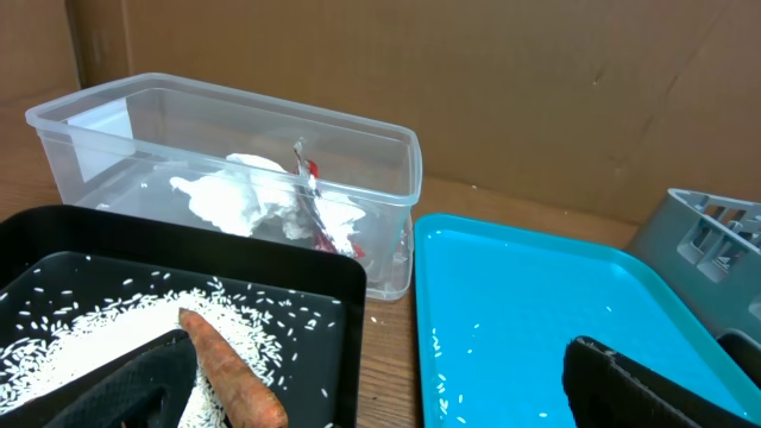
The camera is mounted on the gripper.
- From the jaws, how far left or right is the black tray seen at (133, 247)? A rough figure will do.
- 21 centimeters left.
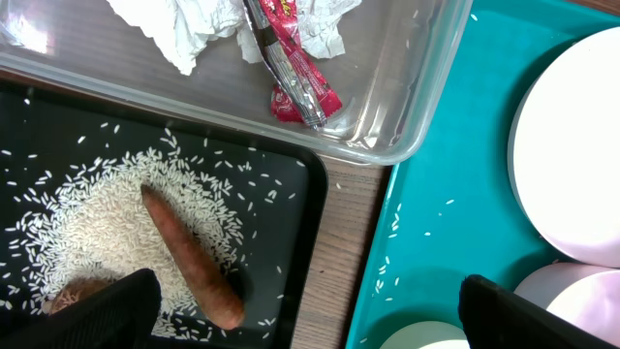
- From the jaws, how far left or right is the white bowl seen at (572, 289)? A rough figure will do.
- 19 centimeters right.
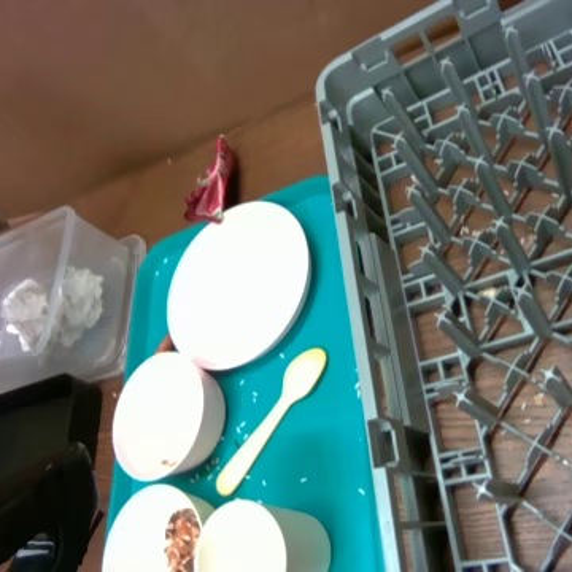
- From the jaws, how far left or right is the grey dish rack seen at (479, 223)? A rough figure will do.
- 12 centimeters right.
